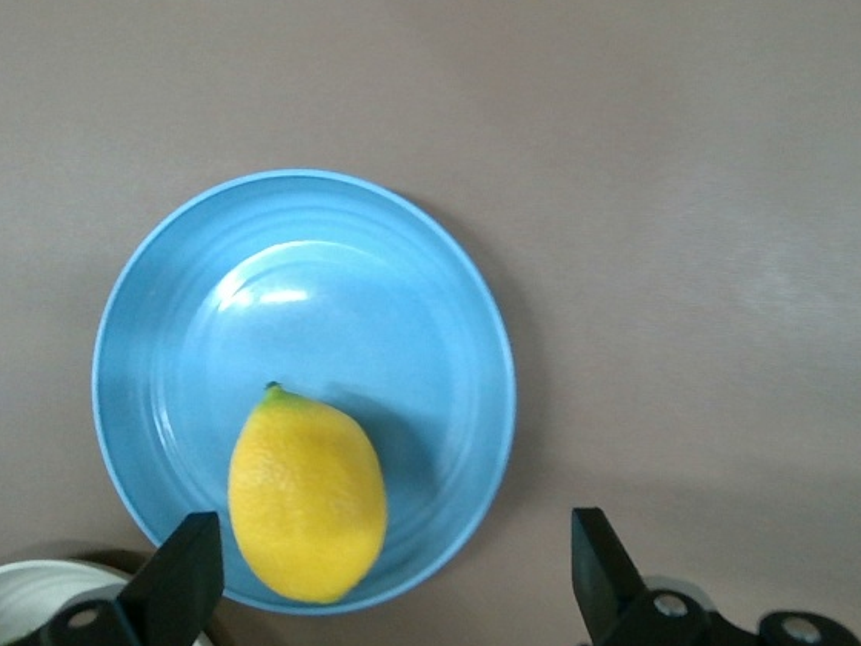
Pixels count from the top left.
Q: Determine the 3D coordinates of the lemon in the camera frame, defined as x right, y down, z forward, and express them in inches.
A: (-1.9, 2.5, 8.6)
